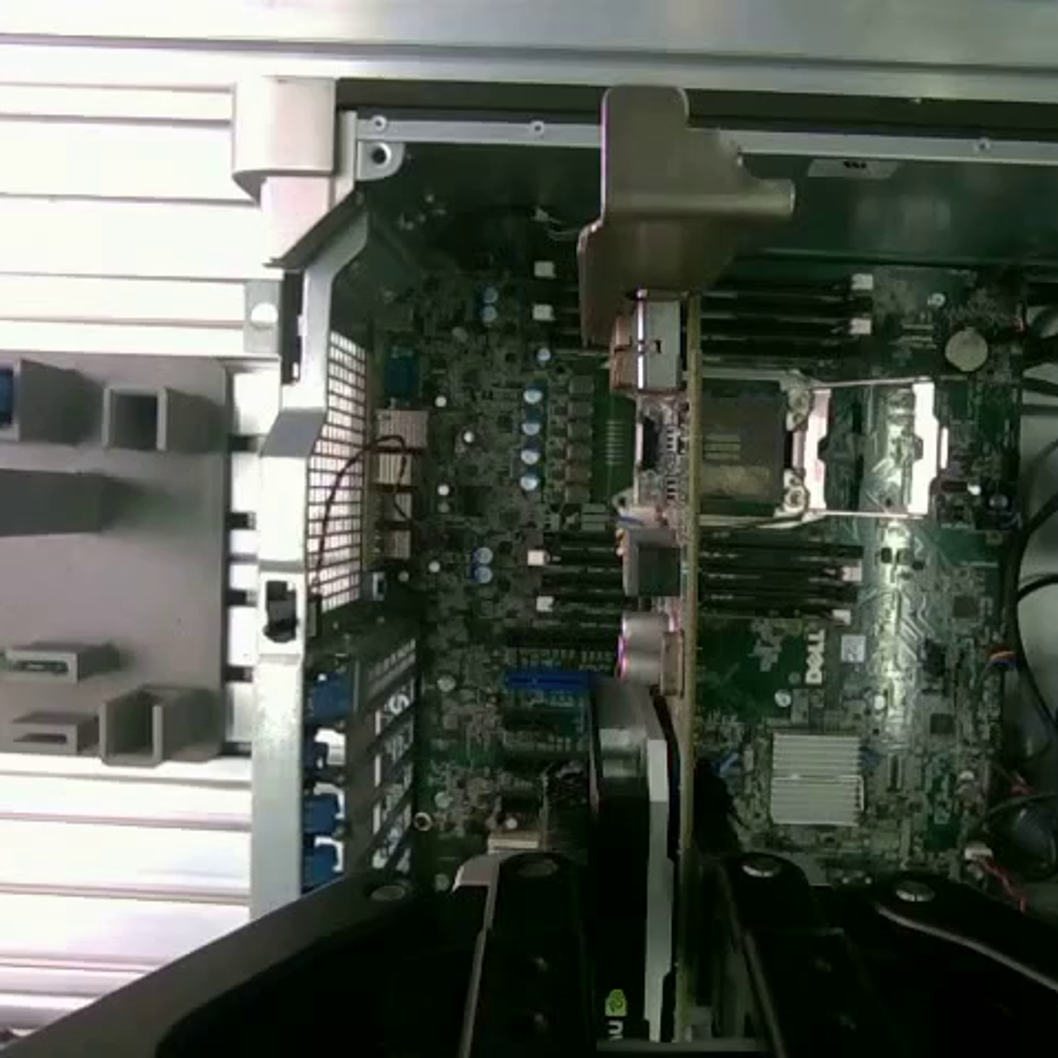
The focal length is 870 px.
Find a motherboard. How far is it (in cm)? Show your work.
Location: (858, 396)
Opposite edges: (385, 564), (996, 550)
Size in the image = sqrt((996 - 385)^2 + (564 - 550)^2) = 611 px
True size: about 29.5 cm
Distance from the camera = focal length * true size / size in the image = 870 * 29.5 / 611 = 42.0 cm
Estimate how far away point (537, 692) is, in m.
0.427
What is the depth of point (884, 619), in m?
0.422
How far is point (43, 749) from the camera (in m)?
0.426
